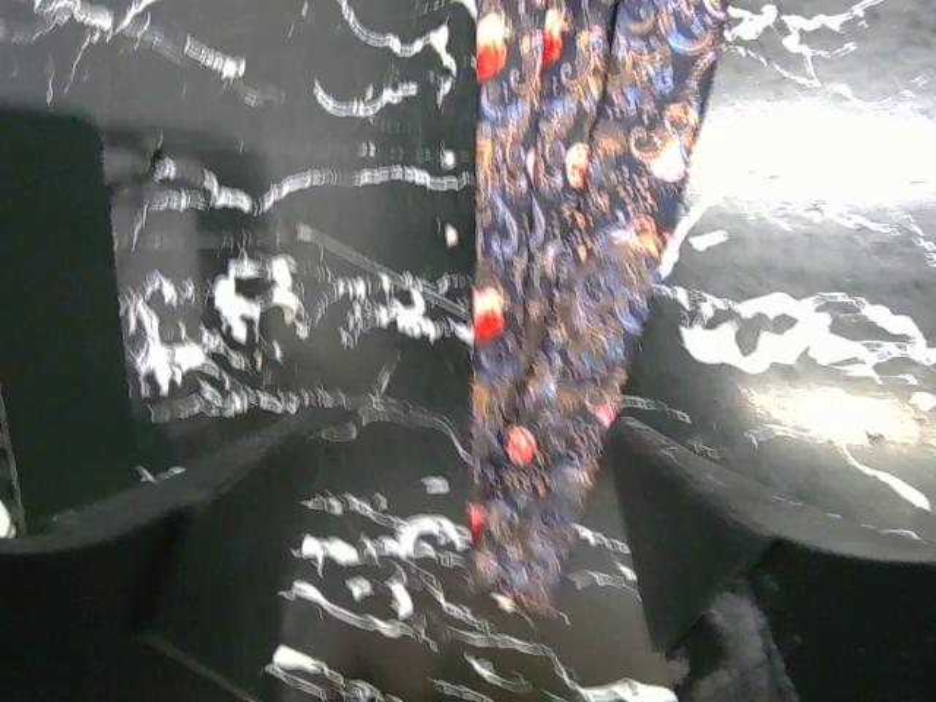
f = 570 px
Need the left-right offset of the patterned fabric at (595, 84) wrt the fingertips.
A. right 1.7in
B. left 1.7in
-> A
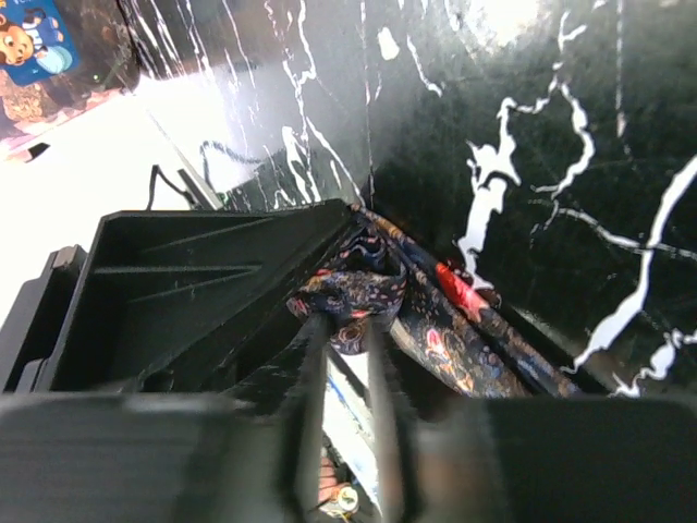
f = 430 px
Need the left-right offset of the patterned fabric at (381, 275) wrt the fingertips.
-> right 0.5in
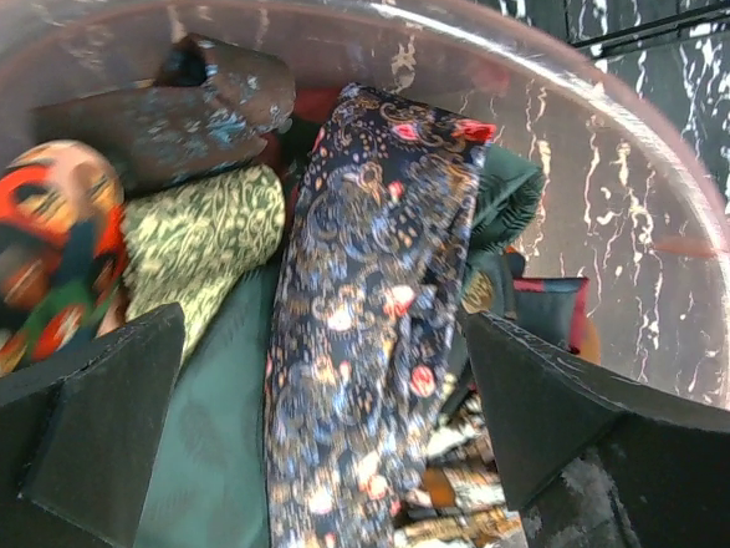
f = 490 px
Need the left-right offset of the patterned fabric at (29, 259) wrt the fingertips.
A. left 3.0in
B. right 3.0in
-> A
